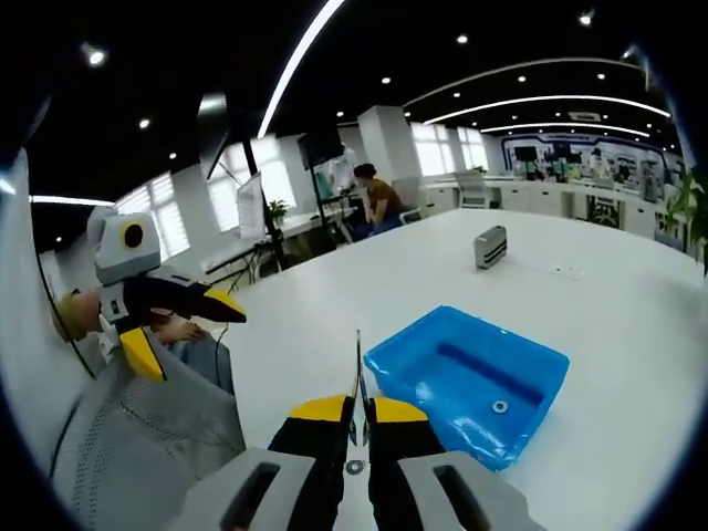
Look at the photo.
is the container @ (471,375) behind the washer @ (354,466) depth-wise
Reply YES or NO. YES
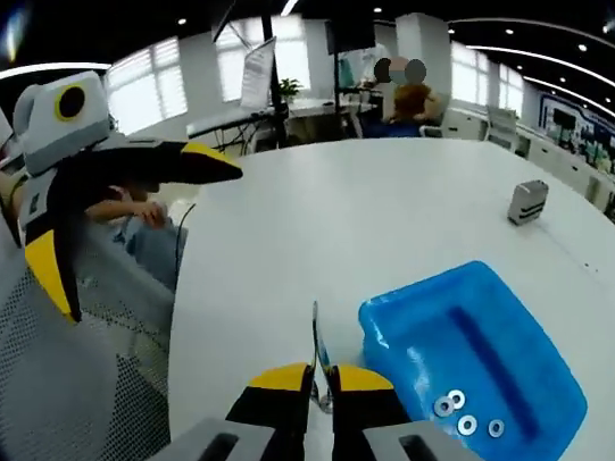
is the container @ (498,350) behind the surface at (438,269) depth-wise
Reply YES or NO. NO
